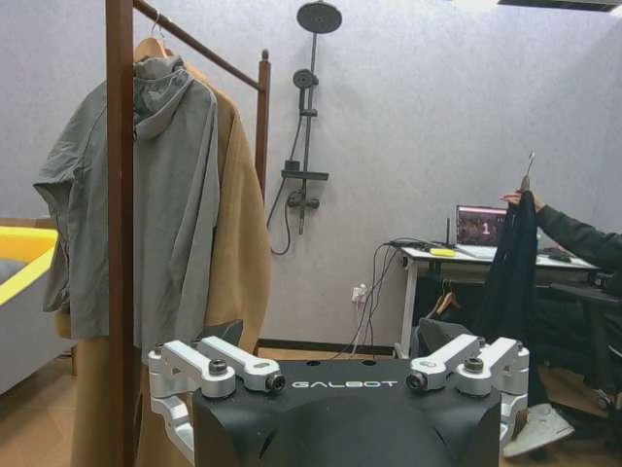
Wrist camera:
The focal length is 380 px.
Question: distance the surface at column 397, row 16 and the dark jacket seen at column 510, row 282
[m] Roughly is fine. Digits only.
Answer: 1.7

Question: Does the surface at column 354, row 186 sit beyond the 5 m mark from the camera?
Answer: no

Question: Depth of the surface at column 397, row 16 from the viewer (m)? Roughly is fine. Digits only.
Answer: 2.3

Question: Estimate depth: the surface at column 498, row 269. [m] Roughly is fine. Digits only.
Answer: 1.5

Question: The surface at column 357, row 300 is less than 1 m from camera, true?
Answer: no

